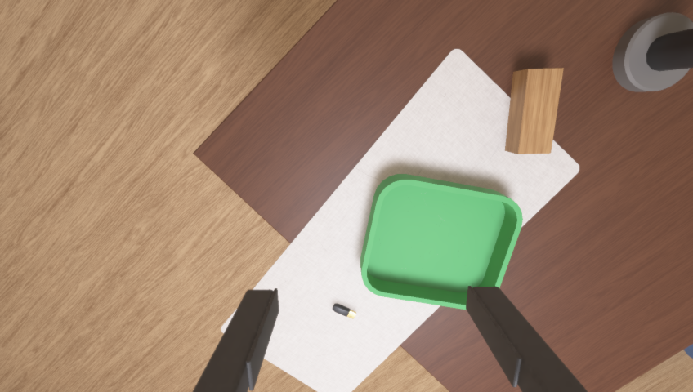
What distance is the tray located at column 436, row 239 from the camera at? approximately 468 mm
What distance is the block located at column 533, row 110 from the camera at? approximately 385 mm
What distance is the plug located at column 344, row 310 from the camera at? approximately 493 mm
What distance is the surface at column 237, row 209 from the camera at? approximately 1178 mm
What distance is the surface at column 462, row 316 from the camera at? approximately 511 mm
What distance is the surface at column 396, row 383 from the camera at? approximately 1415 mm
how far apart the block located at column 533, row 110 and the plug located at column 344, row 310 approximately 387 mm
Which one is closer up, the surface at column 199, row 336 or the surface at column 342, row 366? the surface at column 342, row 366
